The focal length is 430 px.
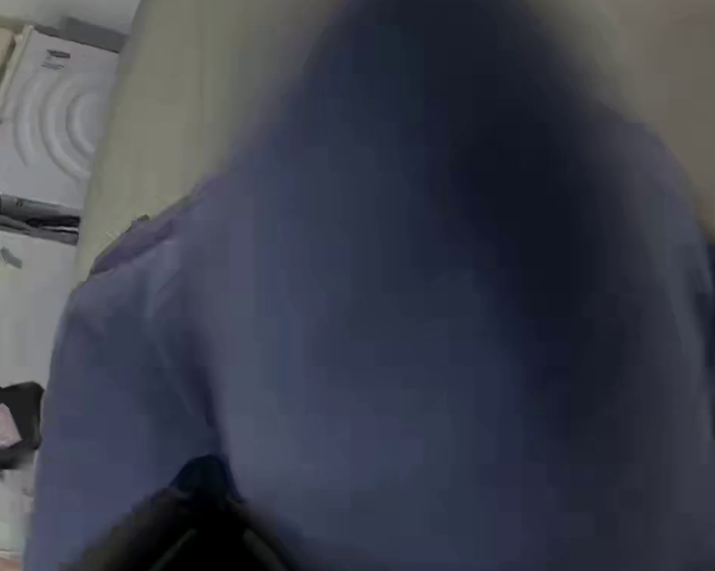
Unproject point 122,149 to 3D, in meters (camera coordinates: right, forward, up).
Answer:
(-0.335, 0.545, 0.203)

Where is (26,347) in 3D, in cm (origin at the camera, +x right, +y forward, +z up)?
(-81.0, 84.9, -16.9)

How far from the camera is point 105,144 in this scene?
77.7 centimetres

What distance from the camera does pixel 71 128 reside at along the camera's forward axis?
3.180 feet

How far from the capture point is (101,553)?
0.057 m

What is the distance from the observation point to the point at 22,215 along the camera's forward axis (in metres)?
0.942

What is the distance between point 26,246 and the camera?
2.855 ft

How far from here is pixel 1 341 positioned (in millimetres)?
808

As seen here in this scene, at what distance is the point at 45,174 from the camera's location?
2.993 feet

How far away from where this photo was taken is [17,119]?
0.862 metres

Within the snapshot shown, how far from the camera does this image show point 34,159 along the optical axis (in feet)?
2.930

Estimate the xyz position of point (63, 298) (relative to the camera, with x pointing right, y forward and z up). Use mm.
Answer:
(-740, 924, -40)
